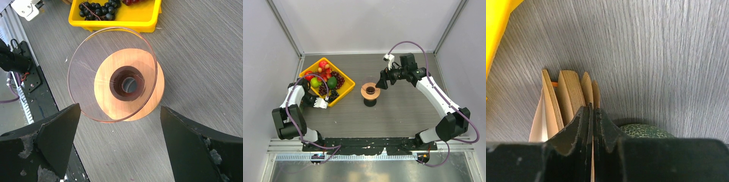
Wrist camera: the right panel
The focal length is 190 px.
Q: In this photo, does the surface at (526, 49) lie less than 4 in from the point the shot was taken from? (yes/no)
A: No
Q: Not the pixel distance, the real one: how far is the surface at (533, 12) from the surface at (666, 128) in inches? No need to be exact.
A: Approx. 8 in
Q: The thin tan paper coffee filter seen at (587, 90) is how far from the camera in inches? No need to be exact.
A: Approx. 7 in
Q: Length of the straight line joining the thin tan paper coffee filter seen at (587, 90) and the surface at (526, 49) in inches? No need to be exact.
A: Approx. 3 in
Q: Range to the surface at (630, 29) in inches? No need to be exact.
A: Approx. 6 in
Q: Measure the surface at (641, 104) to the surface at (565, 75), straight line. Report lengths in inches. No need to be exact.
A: Approx. 4 in
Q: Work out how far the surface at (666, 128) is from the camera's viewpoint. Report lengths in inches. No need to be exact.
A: Approx. 10 in
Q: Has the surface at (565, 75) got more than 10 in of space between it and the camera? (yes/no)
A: No
